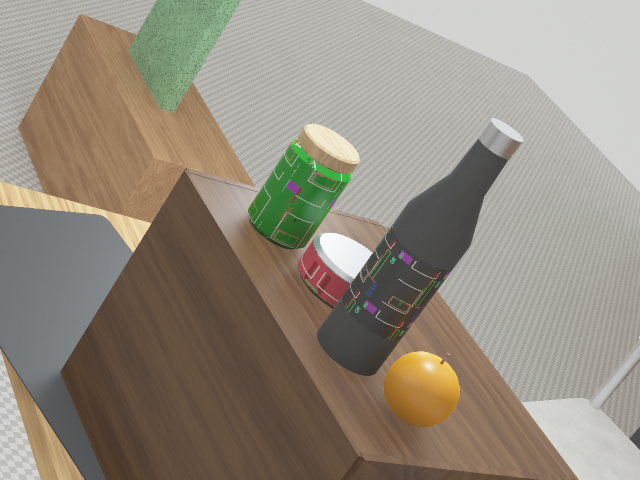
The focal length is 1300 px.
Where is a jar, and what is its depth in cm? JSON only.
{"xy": [303, 187], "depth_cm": 114.5}
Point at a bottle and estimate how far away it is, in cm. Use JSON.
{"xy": [414, 257], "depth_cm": 101.3}
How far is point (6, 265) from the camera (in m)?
1.397
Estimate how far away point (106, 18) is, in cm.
445.2
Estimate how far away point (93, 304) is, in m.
1.431
